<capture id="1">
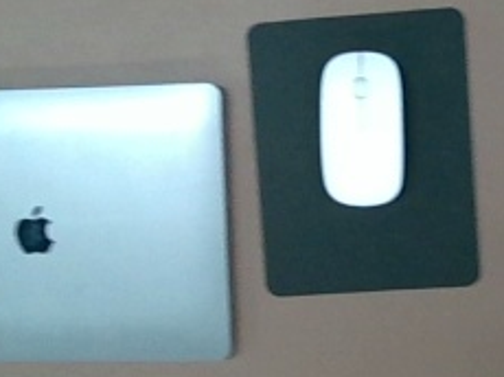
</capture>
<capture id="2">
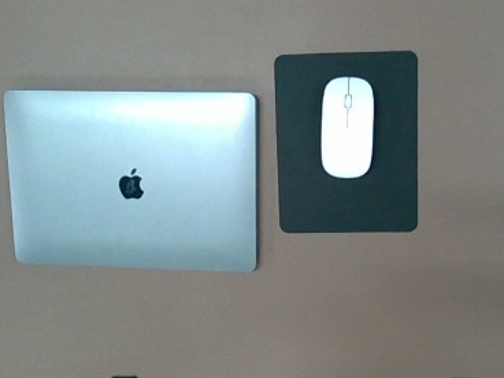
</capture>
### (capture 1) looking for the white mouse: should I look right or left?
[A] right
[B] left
[A] right

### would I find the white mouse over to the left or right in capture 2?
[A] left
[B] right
[B] right

